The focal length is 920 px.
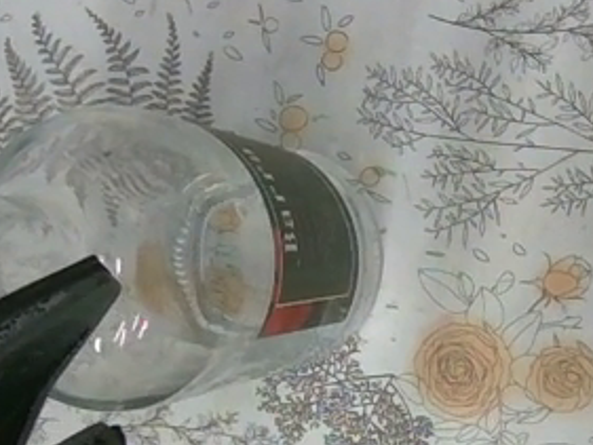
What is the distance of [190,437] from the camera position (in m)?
0.412

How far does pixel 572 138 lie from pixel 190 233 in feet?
0.570

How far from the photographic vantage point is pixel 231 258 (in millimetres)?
263

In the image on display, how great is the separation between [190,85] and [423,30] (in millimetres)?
107

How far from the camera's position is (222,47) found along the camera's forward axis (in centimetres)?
41.4

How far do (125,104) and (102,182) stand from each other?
0.652 feet

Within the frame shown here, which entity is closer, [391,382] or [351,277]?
[351,277]

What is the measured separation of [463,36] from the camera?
14.65 inches

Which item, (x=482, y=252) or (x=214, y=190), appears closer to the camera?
(x=214, y=190)

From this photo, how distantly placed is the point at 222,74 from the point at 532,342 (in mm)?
177

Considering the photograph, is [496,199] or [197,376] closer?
[197,376]

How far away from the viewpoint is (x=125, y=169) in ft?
0.804

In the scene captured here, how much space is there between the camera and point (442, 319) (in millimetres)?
370

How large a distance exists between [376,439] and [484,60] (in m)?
0.162

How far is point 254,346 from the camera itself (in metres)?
0.284

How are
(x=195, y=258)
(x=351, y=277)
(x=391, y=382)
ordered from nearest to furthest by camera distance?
(x=195, y=258)
(x=351, y=277)
(x=391, y=382)

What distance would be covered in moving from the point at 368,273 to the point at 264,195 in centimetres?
9.4

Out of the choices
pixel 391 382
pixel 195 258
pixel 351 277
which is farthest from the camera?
pixel 391 382

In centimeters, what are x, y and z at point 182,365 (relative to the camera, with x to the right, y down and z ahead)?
(-3.1, 4.0, 25.3)

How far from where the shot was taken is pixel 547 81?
35.8 centimetres

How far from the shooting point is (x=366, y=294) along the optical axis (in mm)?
364

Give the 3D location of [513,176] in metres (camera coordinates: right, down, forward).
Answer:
(0.087, -0.018, 0.361)

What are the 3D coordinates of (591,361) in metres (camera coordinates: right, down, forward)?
(0.116, 0.054, 0.346)
